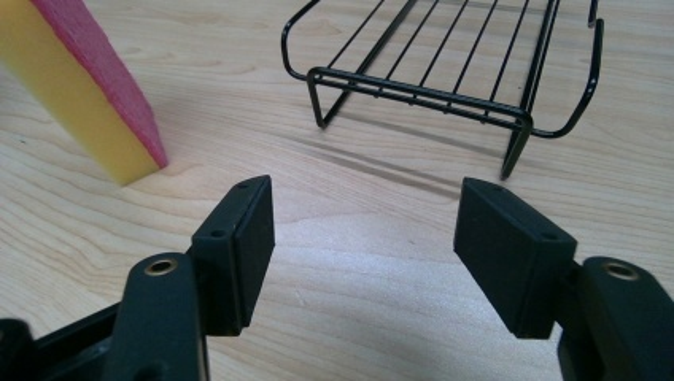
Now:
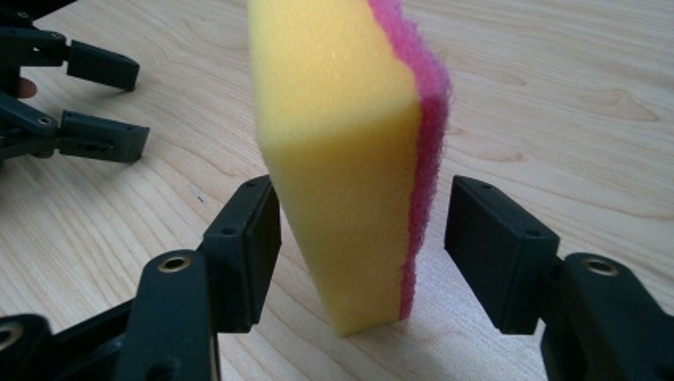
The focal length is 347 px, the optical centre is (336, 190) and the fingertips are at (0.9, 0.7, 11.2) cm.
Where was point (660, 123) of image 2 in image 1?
[341, 34]
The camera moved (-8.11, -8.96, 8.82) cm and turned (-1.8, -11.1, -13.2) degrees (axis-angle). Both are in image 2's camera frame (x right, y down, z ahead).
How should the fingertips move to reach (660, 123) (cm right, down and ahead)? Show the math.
Match in image 1: (341, 34)
Lens distortion: small
Without the rotation = (341, 34) rotated by (1.8, 11.1, 13.2) degrees = (448, 29)
Parallax in x = 448 - 660 = -212 px
Pixels from centre = 448 - 336 = 112 px
Depth = (focal length * move right - pixels from centre * move ahead) / parallax = (347 * (-8.11) - 112 * 8.82) / (-212) = (-2814.17 - 987.84) / (-212) = -3802.01 / (-212) = 17.9 cm
Right of the camera ≈ 16.9 cm
Down from the camera ≈ -3.5 cm
From the fingertips = (right, down, depth) - fingertips = (16.9, -3.5, 17.9) - (0.9, 0.7, 11.2) = (16.0, -4.2, 6.7) cm
Between the fingers? no
